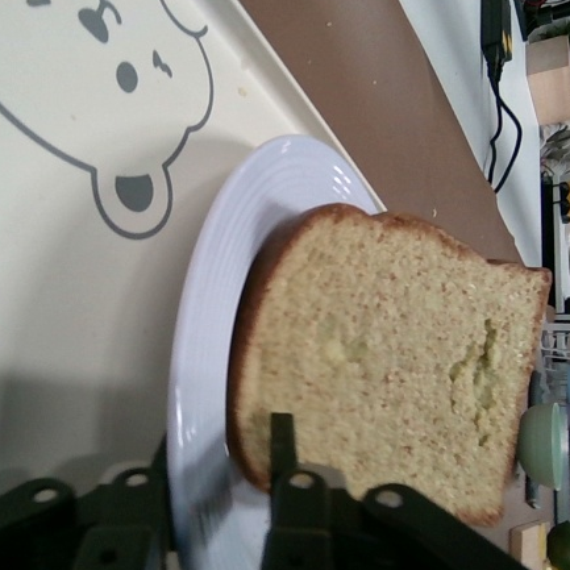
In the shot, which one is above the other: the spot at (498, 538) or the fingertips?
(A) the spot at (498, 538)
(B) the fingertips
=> B
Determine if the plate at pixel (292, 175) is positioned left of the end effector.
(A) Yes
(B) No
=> B
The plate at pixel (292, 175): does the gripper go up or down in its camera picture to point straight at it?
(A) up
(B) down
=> A
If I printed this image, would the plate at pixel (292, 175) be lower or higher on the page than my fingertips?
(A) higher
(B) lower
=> A
